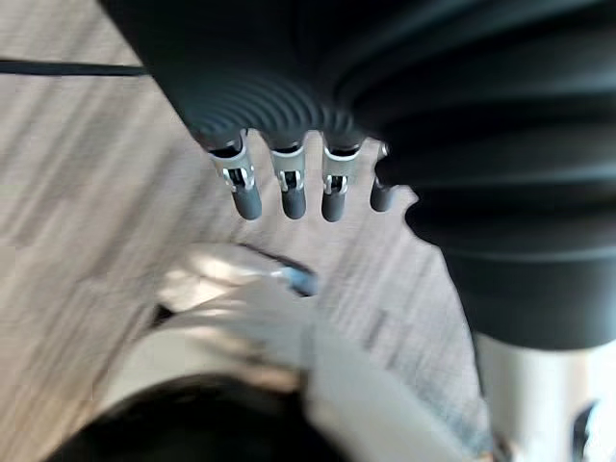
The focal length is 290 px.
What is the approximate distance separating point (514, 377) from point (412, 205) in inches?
2.06

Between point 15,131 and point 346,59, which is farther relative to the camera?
point 15,131

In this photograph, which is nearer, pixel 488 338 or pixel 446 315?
pixel 488 338

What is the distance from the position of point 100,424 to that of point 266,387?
0.243 feet

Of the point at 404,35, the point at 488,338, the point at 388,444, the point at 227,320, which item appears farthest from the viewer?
the point at 227,320

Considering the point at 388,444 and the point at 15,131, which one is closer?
the point at 388,444

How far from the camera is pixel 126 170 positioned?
54.0cm

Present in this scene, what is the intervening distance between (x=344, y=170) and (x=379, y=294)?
49.8cm

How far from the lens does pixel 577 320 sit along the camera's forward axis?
0.06 m

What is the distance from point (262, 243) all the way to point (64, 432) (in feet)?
1.61

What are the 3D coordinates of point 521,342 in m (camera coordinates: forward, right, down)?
(0.070, 0.049, 0.025)

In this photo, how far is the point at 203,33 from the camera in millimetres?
60

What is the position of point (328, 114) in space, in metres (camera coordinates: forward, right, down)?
(0.077, 0.003, -0.033)

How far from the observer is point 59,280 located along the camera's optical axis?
1.701 ft

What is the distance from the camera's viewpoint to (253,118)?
8.6cm

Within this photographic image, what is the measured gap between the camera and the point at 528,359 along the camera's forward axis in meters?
0.07

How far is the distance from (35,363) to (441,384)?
78.1cm

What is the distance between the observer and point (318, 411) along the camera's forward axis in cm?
13.2

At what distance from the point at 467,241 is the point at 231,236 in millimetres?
541

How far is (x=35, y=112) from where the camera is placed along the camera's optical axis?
1.723 feet

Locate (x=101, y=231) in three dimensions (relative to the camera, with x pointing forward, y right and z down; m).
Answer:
(0.531, -0.390, -0.016)

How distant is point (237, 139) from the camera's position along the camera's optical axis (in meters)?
0.10

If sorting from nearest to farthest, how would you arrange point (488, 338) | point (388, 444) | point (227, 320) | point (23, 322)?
point (488, 338) → point (388, 444) → point (227, 320) → point (23, 322)
